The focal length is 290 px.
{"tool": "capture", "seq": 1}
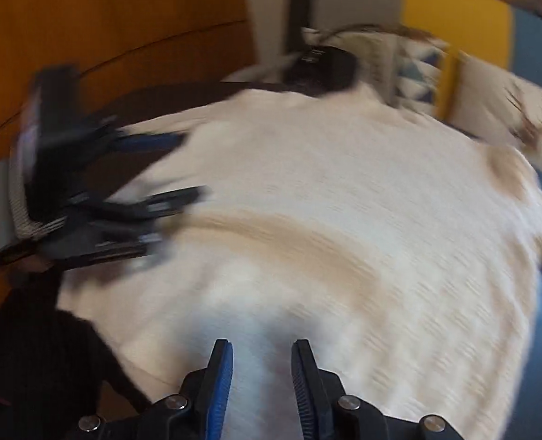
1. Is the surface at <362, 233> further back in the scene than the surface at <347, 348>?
Yes.
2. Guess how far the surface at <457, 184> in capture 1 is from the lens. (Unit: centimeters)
23.0
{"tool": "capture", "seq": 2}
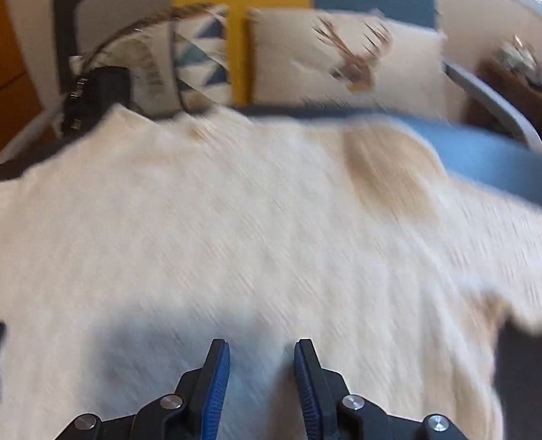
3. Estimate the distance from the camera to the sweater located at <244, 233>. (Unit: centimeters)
16.6
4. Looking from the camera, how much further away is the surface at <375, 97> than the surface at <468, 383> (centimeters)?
52.7
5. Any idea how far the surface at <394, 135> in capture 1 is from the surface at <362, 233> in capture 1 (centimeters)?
17.5
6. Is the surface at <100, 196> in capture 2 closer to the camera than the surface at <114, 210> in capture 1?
No.
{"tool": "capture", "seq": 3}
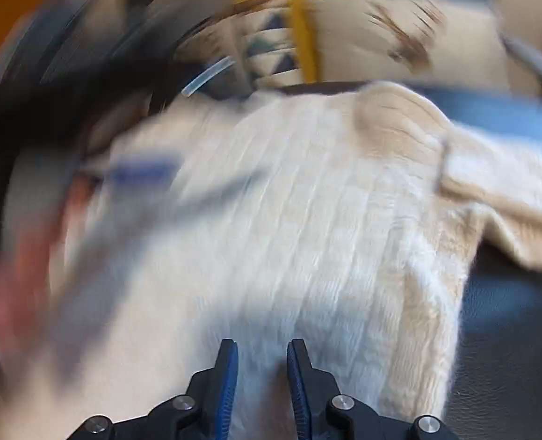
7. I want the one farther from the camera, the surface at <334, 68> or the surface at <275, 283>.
surface at <334, 68>
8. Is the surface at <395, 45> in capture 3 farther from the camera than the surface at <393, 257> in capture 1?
Yes.
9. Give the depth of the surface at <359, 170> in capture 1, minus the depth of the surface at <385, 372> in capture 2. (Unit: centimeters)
14.0
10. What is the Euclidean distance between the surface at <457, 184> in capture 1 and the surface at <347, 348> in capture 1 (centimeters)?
19.7
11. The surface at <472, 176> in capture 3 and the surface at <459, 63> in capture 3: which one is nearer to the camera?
surface at <472, 176> in capture 3
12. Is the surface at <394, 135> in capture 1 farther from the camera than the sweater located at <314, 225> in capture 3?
Yes.
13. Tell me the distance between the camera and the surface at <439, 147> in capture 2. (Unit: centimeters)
24.9
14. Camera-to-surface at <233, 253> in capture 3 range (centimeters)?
15.5
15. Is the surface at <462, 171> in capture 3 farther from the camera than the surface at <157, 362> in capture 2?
Yes.
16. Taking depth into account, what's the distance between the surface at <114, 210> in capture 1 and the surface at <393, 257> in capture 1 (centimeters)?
16.6
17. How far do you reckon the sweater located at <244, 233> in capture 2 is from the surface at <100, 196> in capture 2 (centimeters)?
13.0
